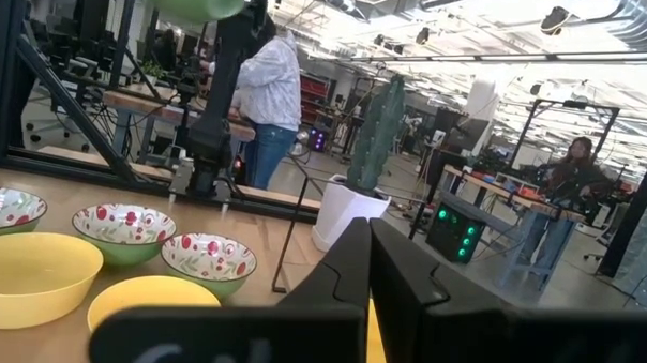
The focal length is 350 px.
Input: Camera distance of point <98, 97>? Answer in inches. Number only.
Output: 63.1
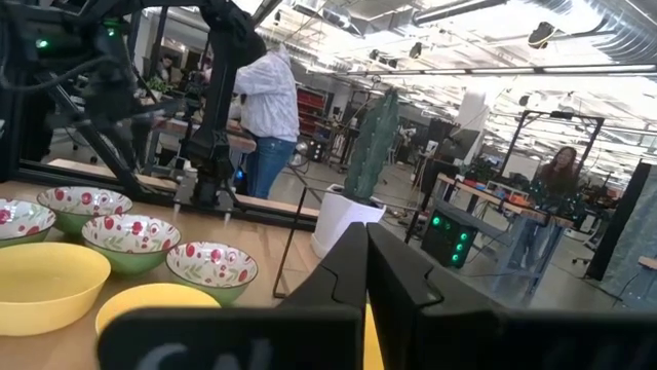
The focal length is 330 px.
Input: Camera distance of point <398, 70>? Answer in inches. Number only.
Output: 177.0
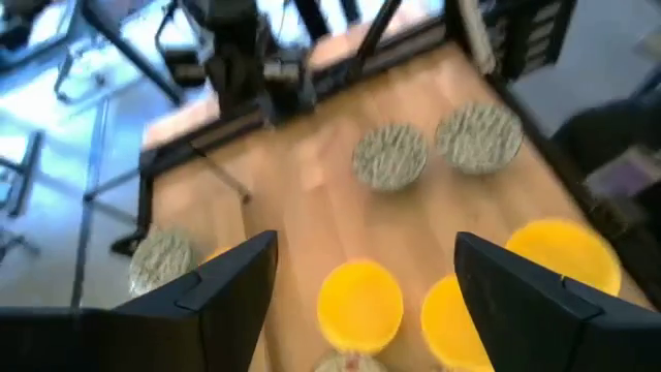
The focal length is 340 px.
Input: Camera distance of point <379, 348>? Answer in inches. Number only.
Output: 17.0
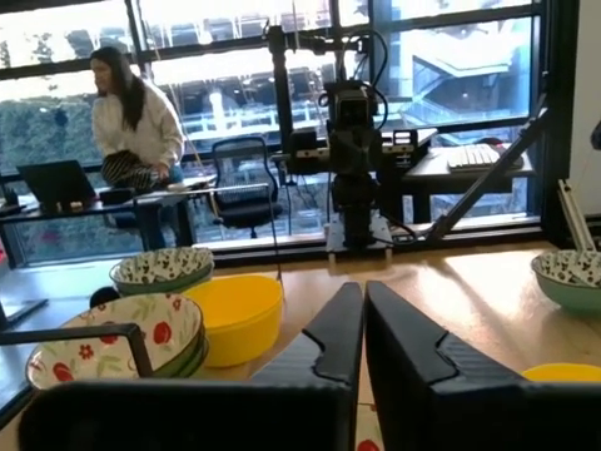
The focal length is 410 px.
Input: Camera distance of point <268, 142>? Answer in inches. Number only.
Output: 124.1
